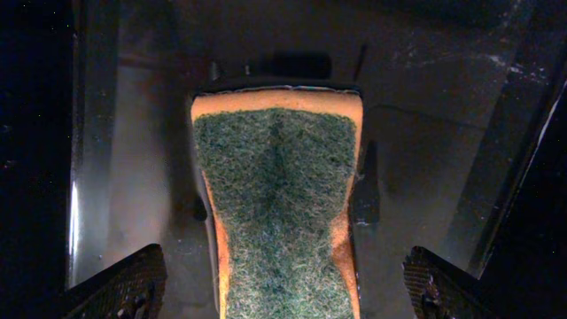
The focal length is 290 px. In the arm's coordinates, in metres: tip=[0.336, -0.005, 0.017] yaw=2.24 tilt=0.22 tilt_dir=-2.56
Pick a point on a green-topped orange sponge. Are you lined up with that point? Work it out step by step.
Green-topped orange sponge: pixel (276, 204)
Going straight down, the gripper lands at: (283, 262)
Offset right in the image ≈ -0.002 m
Offset up in the image ≈ 0.020 m
Image right, in the arm's axes = (cos(yaw), sin(yaw)) = (cos(2.24), sin(2.24)) = (-0.620, 0.784)
Image up, in the arm's axes = (-sin(yaw), cos(yaw)) = (-0.784, -0.620)
Move = offset right * image right + offset up * image up = -0.002 * (-0.620, 0.784) + 0.020 * (-0.784, -0.620) = (-0.014, -0.014) m
Goal = tip + move = (0.336, -0.005) + (-0.014, -0.014) = (0.322, -0.019) m
Distance to move = sqrt((-0.014)^2 + (-0.014)^2) = 0.01980 m
Lined up (within 0.02 m)? 0.01980 < 0.02, so yes
